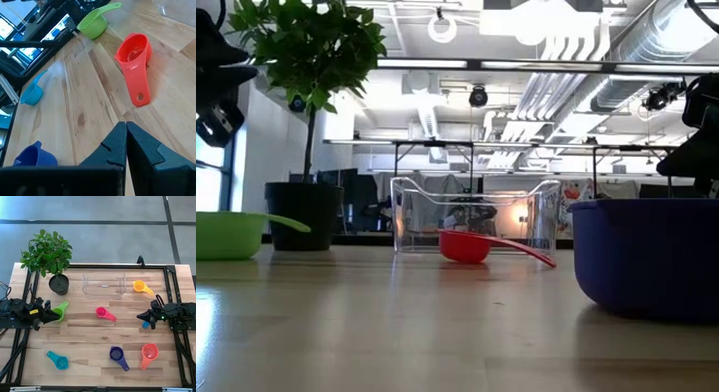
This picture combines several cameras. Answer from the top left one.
[INFO] lateral correction for the red cup at (135,60): Right.
[INFO] the red cup at (135,60) vertical misalignment, end effector frame: Up: 14mm.
[INFO] end effector approach distance the red cup at (135,60): 185mm.
